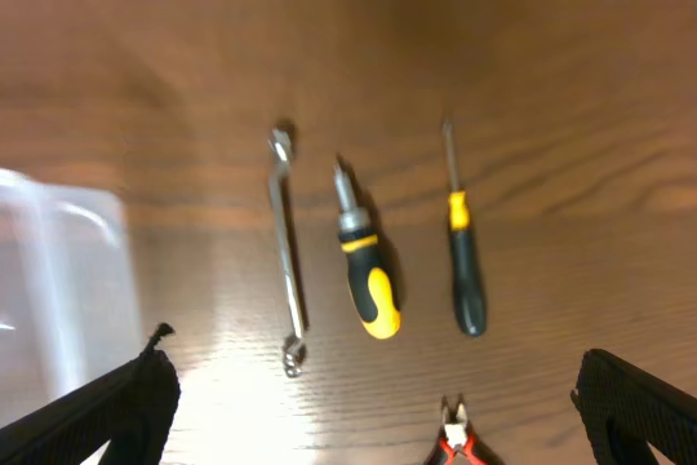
In reality, the black-and-yellow screwdriver seen at 372,288 is 22 millimetres wide.
The camera is separated from the container by 276 millimetres.
Judging from the image, the black-and-yellow screwdriver seen at 372,288 is about 111 millimetres long.
